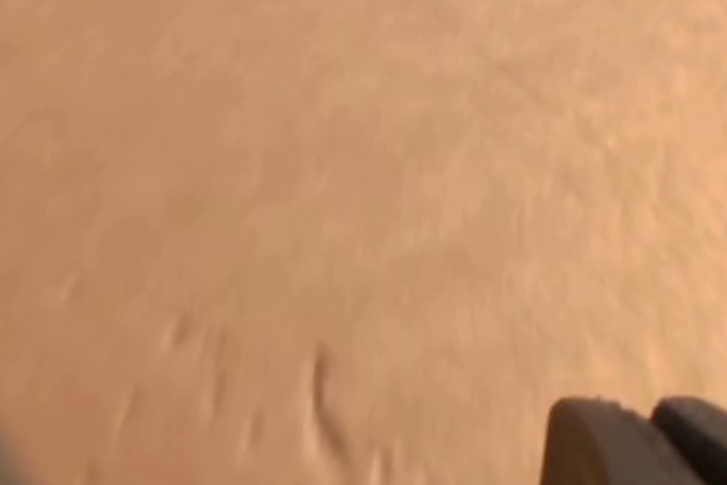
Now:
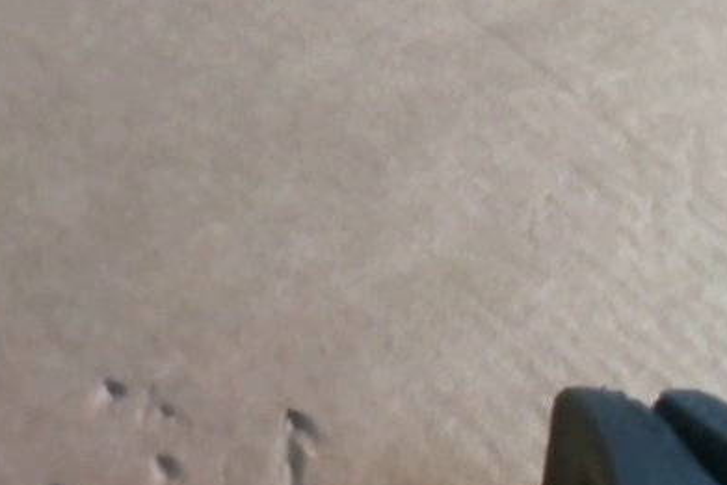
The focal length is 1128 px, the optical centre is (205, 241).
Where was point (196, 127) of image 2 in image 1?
[253, 136]
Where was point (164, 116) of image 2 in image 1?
[228, 127]
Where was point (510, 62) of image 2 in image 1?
[512, 93]
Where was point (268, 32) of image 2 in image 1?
[314, 65]
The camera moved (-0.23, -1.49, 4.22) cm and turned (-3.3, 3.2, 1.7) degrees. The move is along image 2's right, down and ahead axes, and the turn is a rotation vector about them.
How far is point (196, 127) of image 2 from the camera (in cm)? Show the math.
In image 1: (253, 136)
Lens distortion: small
Corrected for the turn = (253, 136) rotated by (3.3, -3.2, -1.7) degrees = (186, 70)
Parallax in y = 70 - 127 = -57 px
Pixels from centre = 70 - 241 = -171 px
Depth = (focal length * move down - pixels from centre * move ahead) / parallax = (1128 * (-1.49) - (-171) * 4.22) / (-57) = (-1680.72 - (-721.62)) / (-57) = -959.1 / (-57) = 16.8 cm
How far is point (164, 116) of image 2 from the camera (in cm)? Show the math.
In image 1: (228, 127)
Lens distortion: small
Corrected for the turn = (228, 127) rotated by (3.3, -3.2, -1.7) degrees = (161, 61)
Parallax in y = 61 - 116 = -55 px
Pixels from centre = 61 - 241 = -180 px
Depth = (focal length * move down - pixels from centre * move ahead) / parallax = (1128 * (-1.49) - (-180) * 4.22) / (-55) = (-1680.72 - (-759.6)) / (-55) = -921.12 / (-55) = 16.7 cm
